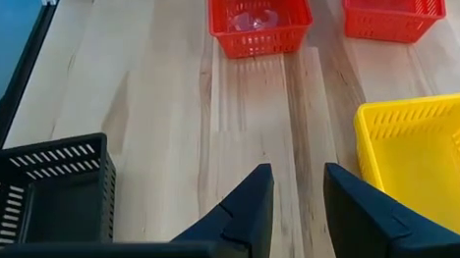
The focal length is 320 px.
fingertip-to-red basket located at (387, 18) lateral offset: right: 12.4cm
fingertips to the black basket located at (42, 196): left: 23.3cm, down: 12.1cm and forward: 16.7cm
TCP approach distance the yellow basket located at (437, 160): 19.1cm
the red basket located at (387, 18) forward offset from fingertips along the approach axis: 28.8cm
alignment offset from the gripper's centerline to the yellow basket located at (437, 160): right: 15.8cm and down: 9.2cm
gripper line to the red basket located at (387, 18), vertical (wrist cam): up: 4.0cm
